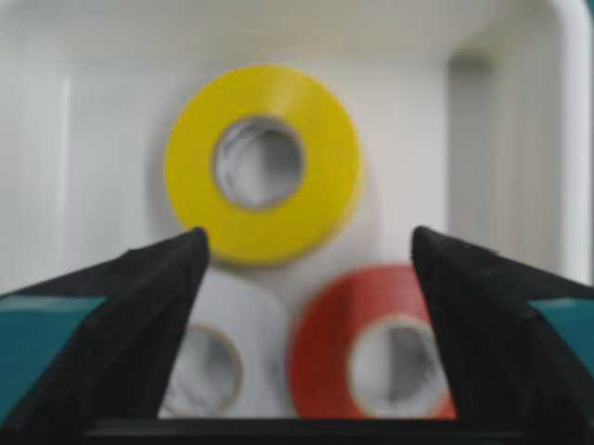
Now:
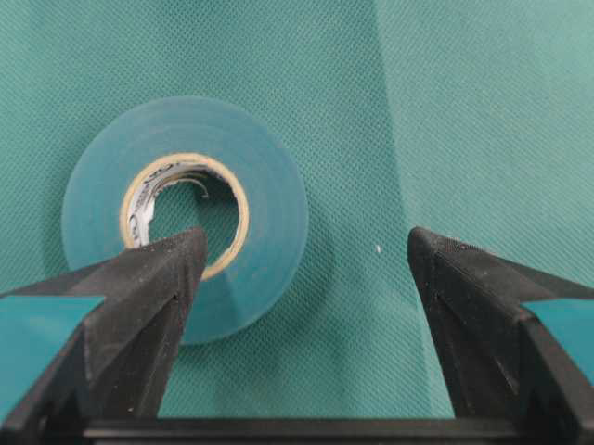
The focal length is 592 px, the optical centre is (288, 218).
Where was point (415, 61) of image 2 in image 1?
out of view
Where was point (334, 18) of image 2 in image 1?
out of view
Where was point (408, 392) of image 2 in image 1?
out of view
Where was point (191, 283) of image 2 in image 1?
on the gripper
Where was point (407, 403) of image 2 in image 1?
out of view
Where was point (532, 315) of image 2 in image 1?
on the gripper
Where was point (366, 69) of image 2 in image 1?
out of view
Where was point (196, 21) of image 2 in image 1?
out of view
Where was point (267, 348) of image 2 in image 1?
out of view
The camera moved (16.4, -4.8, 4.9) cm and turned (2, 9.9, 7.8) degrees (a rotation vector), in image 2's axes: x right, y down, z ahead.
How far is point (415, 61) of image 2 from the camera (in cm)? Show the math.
Same point in image 1: out of view, so can't triangulate
Depth ≈ 18.8 cm
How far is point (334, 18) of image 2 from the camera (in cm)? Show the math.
Same point in image 1: out of view, so can't triangulate
Depth ≈ 19.0 cm
